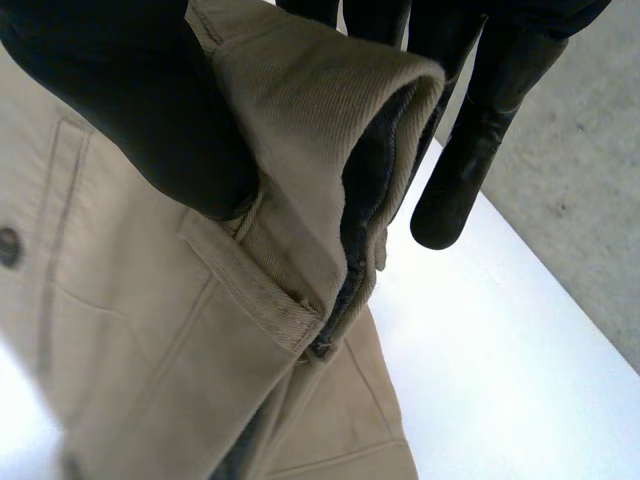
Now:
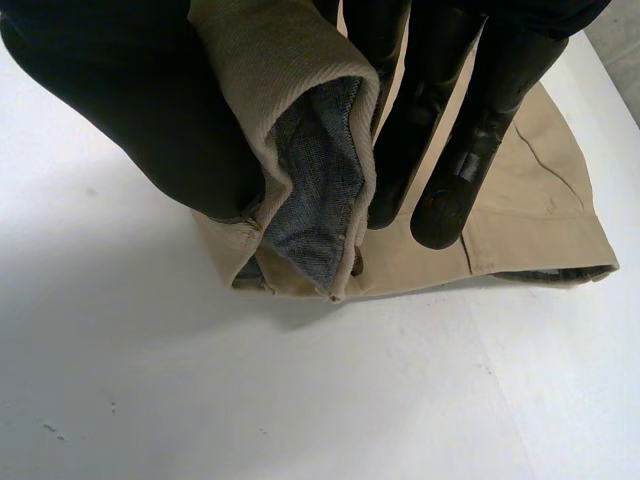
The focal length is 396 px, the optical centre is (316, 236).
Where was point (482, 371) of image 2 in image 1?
out of view
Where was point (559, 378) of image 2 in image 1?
out of view
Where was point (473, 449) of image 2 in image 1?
out of view
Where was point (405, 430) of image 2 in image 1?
out of view
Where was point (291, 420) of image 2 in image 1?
out of view
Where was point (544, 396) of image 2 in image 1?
out of view
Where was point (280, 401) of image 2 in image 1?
out of view
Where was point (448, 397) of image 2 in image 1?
out of view
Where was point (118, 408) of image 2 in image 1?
out of view
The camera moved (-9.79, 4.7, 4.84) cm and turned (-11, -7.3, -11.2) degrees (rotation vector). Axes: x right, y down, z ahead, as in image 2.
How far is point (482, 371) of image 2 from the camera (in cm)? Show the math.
Same point in image 1: out of view, so can't triangulate
Depth ≈ 21.6 cm
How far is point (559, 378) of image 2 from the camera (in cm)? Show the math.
Same point in image 1: out of view, so can't triangulate
Depth ≈ 24.8 cm
